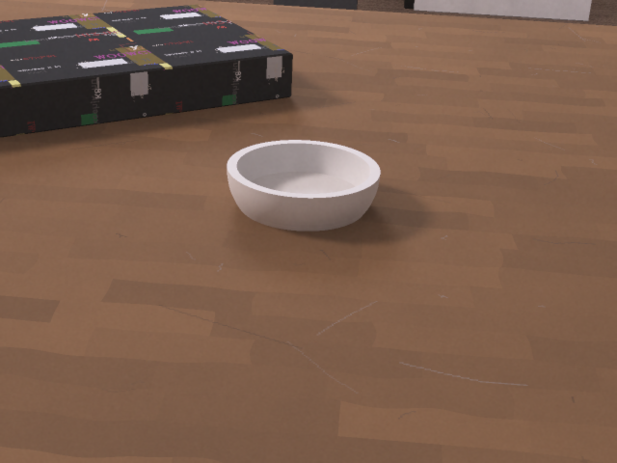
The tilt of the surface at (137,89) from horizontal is 90 degrees.
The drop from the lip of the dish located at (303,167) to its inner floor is 1.1 cm.
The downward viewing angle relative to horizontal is 26 degrees.
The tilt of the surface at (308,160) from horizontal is 76 degrees.
